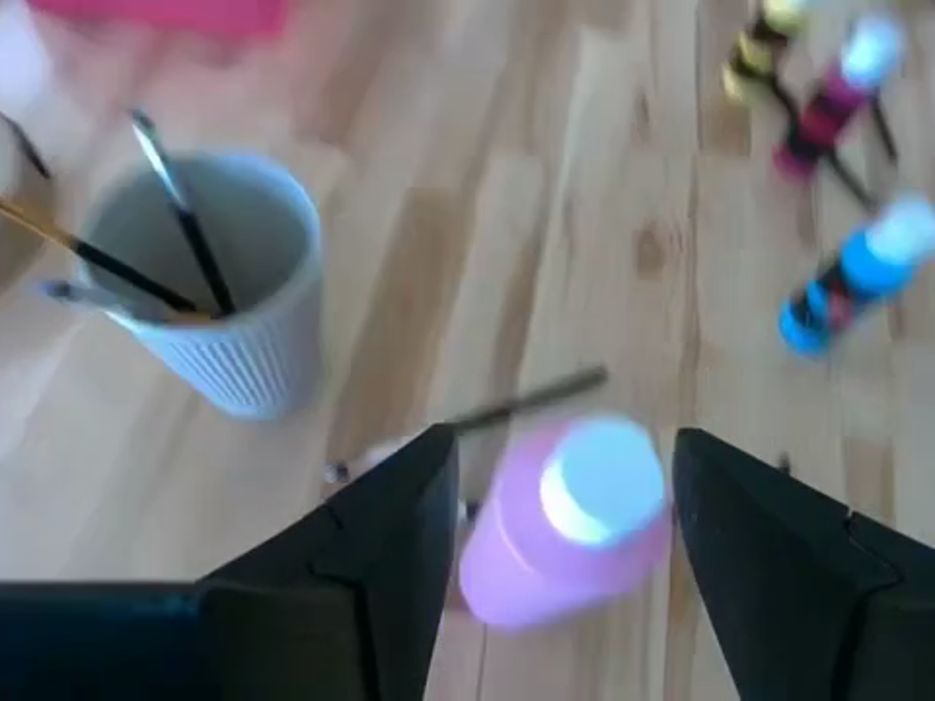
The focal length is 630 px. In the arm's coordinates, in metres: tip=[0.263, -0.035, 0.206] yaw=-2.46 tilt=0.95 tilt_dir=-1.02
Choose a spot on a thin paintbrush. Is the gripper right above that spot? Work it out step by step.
Thin paintbrush: pixel (145, 127)
Going straight down, the gripper lands at: (455, 653)
Gap right in the picture ≈ -0.133 m
Gap up in the picture ≈ 0.150 m
Picture right, in the arm's axes = (cos(yaw), sin(yaw)) = (cos(-2.46), sin(-2.46)) = (-0.777, -0.630)
Picture up, in the arm's axes = (-sin(yaw), cos(yaw)) = (0.630, -0.777)
Move = gap right × picture right + gap up × picture up = -0.133 × (-0.777, -0.630) + 0.150 × (0.630, -0.777) = (0.198, -0.033) m
Goal = tip + move = (0.263, -0.035) + (0.198, -0.033) = (0.461, -0.068) m
Length of the move = √(0.198² + (-0.033)²) = 0.201 m
Lined up (within 0.02 m)? 0.201 ≥ 0.02, so no
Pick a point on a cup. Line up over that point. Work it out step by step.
Cup: pixel (244, 357)
Going straight down, the gripper lands at: (455, 653)
Gap right in the picture ≈ -0.091 m
Gap up in the picture ≈ 0.084 m
Picture right, in the arm's axes = (cos(yaw), sin(yaw)) = (cos(-2.46), sin(-2.46)) = (-0.777, -0.630)
Picture up, in the arm's axes = (-sin(yaw), cos(yaw)) = (0.630, -0.777)
Move = gap right × picture right + gap up × picture up = -0.091 × (-0.777, -0.630) + 0.084 × (0.630, -0.777) = (0.124, -0.008) m
Goal = tip + move = (0.263, -0.035) + (0.124, -0.008) = (0.387, -0.043) m
Length of the move = √(0.124² + (-0.008)²) = 0.124 m
Lined up before moving (within 0.02 m)? 0.124 ≥ 0.02, so no
